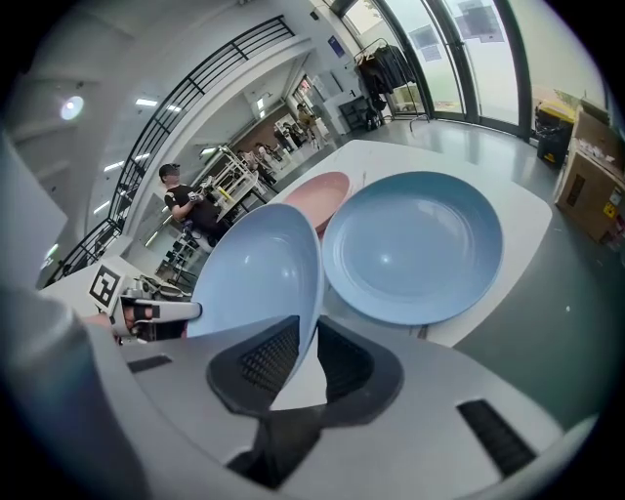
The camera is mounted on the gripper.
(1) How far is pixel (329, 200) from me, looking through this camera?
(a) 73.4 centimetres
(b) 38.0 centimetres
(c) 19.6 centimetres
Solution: b
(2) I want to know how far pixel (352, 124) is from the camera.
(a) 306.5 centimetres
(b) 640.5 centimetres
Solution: a
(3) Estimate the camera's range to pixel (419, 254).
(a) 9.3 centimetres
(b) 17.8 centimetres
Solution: b
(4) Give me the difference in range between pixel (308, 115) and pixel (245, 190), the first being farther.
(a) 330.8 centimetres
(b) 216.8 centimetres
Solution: b
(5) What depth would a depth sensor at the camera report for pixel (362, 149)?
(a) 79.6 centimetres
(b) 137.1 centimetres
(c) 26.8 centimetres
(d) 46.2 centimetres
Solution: d
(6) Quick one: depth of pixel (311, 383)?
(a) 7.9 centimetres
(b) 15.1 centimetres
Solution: b
